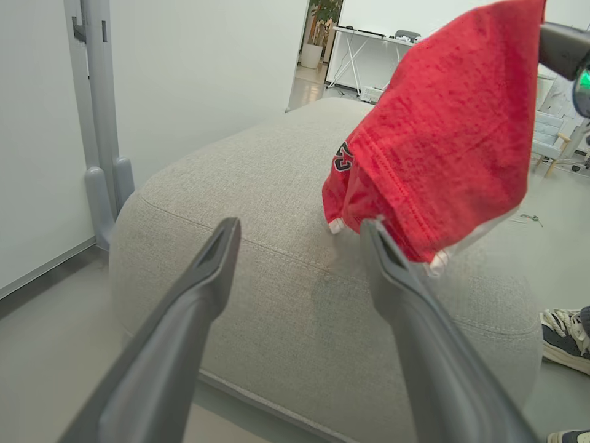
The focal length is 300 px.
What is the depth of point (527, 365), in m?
0.283
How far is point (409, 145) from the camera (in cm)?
20.2
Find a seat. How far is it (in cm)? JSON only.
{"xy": [267, 184], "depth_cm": 39.3}
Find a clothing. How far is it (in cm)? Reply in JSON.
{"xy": [438, 136], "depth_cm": 20.0}
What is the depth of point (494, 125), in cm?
19.5
